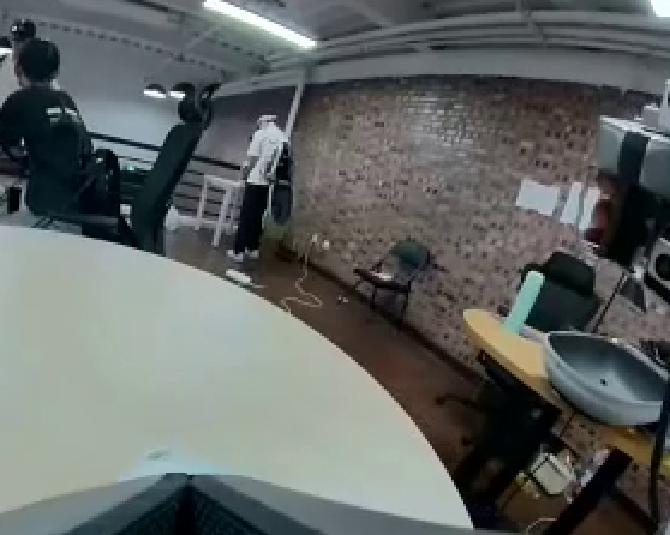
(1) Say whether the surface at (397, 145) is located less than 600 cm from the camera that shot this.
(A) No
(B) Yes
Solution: B
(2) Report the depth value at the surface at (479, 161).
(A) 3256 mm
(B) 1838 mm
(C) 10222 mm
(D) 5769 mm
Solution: A
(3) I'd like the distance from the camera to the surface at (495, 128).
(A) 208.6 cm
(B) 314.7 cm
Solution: B
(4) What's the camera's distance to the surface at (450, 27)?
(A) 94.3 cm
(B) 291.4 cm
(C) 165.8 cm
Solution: B
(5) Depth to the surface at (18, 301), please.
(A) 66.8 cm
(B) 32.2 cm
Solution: B
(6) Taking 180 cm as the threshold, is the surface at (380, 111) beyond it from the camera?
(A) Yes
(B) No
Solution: A
